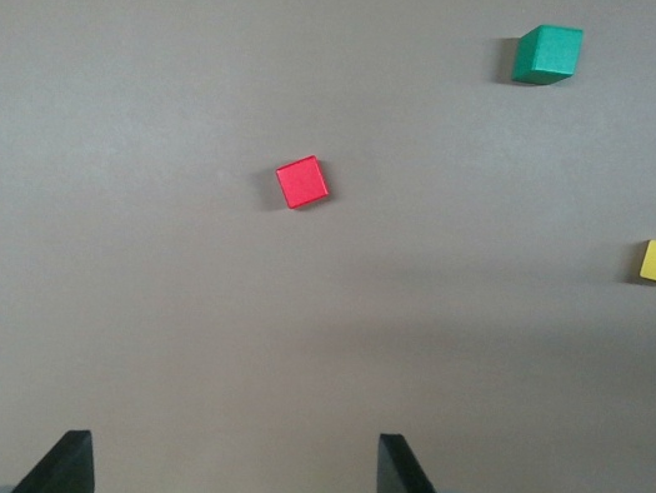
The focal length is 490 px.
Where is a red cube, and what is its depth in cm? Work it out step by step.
Location: (301, 180)
Edges: (295, 162), (310, 204)
Size in pixels = √((310 - 295)² + (204 - 162)²) = 45 px
True size ≈ 5.3 cm
Distance from the camera = focal length × true size / size in pixels = 490 × 5.3 / 45 = 57.7 cm
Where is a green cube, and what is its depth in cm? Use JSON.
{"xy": [547, 54], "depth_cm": 54.5}
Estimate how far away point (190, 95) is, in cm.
60.4
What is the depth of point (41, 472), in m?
0.125
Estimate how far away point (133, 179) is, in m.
0.623
